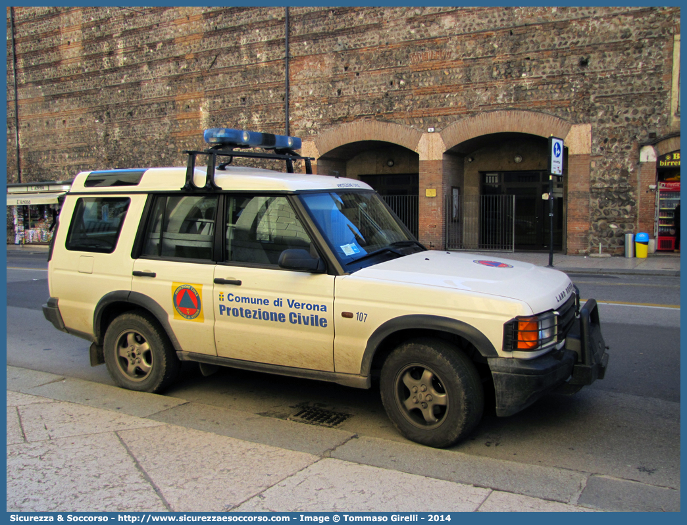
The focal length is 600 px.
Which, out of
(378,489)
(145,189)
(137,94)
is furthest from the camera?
(137,94)

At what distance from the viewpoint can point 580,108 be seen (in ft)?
60.8

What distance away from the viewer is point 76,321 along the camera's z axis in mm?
5883

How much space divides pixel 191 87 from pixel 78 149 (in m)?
7.90

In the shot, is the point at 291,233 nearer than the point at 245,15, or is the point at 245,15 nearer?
the point at 291,233

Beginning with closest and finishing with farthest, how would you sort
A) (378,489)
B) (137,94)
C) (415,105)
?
(378,489)
(415,105)
(137,94)

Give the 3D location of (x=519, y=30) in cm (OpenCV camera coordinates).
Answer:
(554, -730, 1895)

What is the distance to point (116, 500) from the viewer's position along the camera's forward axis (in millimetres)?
3436

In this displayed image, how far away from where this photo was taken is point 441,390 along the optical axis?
4.25 m

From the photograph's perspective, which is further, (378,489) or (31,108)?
(31,108)

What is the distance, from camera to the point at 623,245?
18.6 meters

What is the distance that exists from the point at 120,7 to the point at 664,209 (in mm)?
23704

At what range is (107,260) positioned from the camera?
562 cm

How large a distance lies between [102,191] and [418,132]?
16323 mm

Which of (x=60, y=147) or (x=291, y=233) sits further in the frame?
(x=60, y=147)

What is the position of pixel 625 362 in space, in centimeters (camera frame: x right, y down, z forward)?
(304, 108, 649)

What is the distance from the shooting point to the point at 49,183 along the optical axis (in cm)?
2741

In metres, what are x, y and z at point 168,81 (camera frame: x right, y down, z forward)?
(-7.51, -7.73, 25.77)

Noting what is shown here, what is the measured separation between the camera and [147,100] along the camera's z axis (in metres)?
26.5

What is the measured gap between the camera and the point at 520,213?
71.9 ft

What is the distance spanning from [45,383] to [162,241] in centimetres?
198

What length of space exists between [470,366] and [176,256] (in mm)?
2736

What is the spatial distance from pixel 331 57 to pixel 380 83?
2.21m
